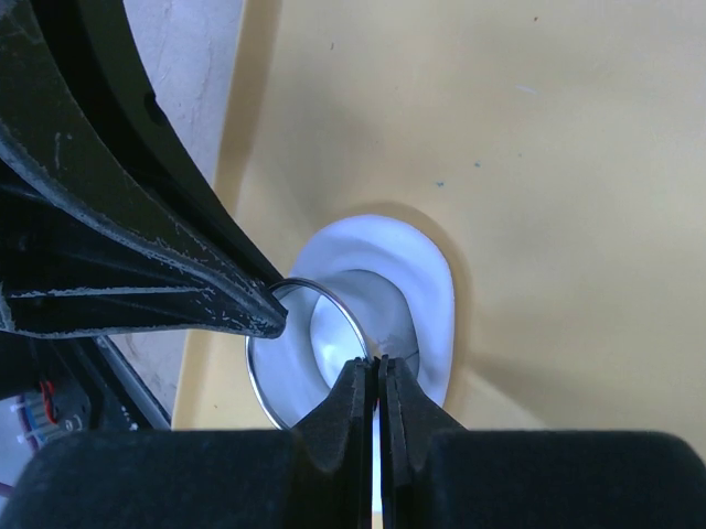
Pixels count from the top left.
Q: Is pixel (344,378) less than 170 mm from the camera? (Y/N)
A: Y
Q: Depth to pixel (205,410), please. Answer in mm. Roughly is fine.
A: about 270 mm
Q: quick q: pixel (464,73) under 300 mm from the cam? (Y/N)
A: Y
